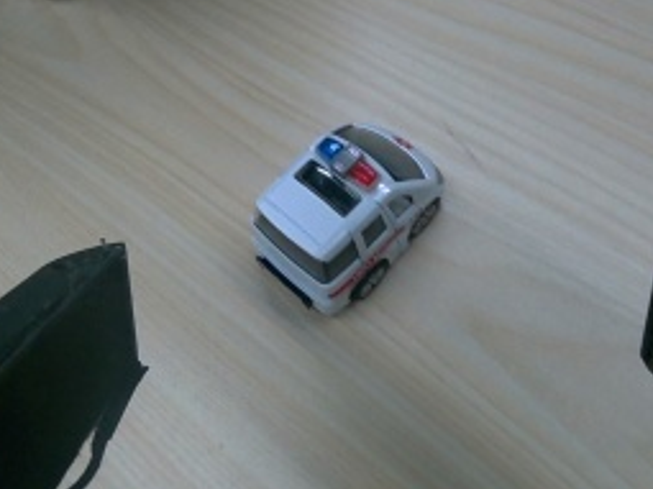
Measured across, the toy police car comes to 6 cm.
Judging by eye, the toy police car is 16 cm from the camera.
